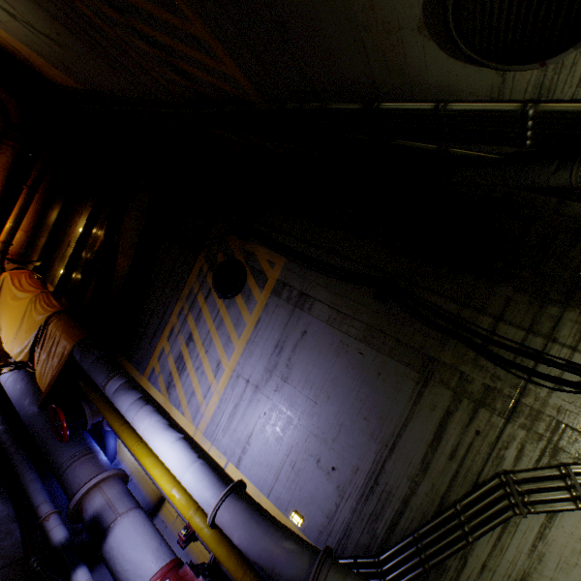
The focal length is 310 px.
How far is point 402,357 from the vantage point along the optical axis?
446 cm

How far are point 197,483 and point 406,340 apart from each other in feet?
11.5

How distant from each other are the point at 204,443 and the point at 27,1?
724cm

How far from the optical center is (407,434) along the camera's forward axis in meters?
4.25

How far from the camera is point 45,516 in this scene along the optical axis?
489 centimetres

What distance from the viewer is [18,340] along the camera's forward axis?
7.07 meters

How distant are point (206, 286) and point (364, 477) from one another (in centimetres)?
445

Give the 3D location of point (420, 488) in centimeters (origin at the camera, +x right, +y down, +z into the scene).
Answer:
(171, 260, 406)

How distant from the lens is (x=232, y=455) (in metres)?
5.45

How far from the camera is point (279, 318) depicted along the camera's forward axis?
5.54 m

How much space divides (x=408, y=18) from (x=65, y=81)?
8621 mm

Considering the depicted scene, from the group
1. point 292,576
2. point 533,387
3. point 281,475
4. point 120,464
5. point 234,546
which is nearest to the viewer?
point 292,576

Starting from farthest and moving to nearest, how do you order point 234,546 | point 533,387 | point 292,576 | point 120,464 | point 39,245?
point 39,245, point 120,464, point 234,546, point 533,387, point 292,576

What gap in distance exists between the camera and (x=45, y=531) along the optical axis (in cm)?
478

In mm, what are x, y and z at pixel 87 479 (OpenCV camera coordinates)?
(-3472, 3247, 5354)

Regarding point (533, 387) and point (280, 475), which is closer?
point (533, 387)

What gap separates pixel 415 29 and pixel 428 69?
329mm

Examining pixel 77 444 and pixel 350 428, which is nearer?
pixel 350 428

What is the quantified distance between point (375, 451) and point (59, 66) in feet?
30.5

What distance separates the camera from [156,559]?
15.0 ft

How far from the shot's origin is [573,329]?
3.64m

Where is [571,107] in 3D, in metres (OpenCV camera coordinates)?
(1.78, -1.16, 1.93)
